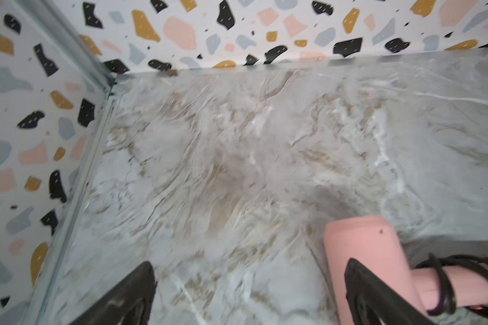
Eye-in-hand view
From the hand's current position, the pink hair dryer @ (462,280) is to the right.
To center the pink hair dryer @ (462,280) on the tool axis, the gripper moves 22 cm to the right and 10 cm down.
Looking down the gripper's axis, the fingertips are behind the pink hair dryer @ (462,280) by 6 cm.
